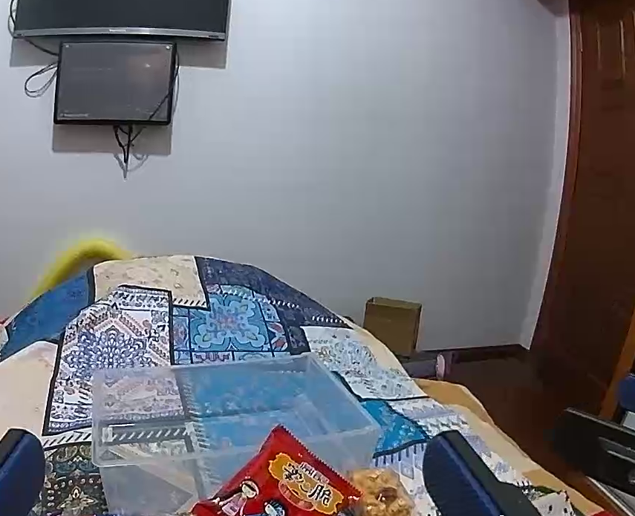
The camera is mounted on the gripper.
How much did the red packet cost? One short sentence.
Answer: I can't tell its price from the photo.
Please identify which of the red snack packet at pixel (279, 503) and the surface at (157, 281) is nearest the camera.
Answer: red snack packet at pixel (279, 503)
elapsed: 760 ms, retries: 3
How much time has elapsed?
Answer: 760 ms
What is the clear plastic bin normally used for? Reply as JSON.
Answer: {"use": "storing or holding items"}
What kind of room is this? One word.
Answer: Bedroom
